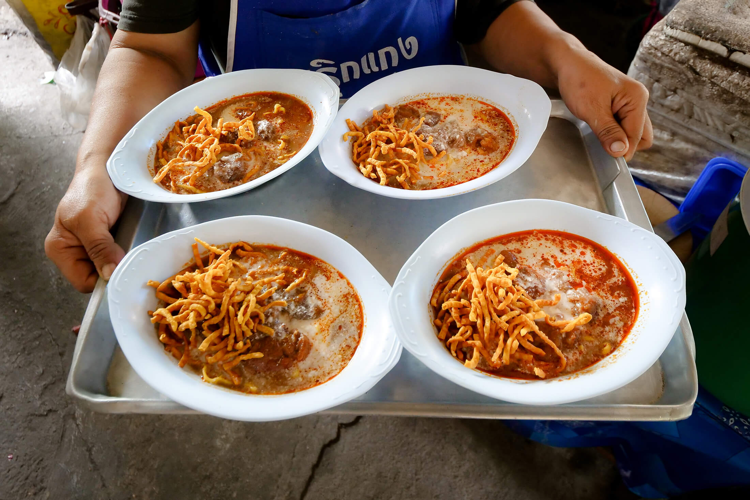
Which of the metal serving tray at (386, 249) and the white plastic bag at (81, 71) is the camera farther from? The white plastic bag
Estimate the real-world distance between the bowl of curry noodles at (253, 317) and the metal serving tray at (386, 249). 12.0 centimetres
Looking at this photo, what's the depth of the bowl of curry noodles at (253, 317)? 40.4 centimetres
Check: the soup bowl with beef at (538, 301) nearer than 80 centimetres to camera? Answer yes or no. Yes
Work out how far the spot at pixel (643, 243) is from the camera's viewpoint. 40.7 centimetres
In this image, is the spot at pixel (535, 277) over 89 centimetres away from the camera? Answer yes or no. No
Depth order question: does the spot at pixel (510, 350) come after the spot at pixel (169, 175) going away from the camera? Answer yes or no. No
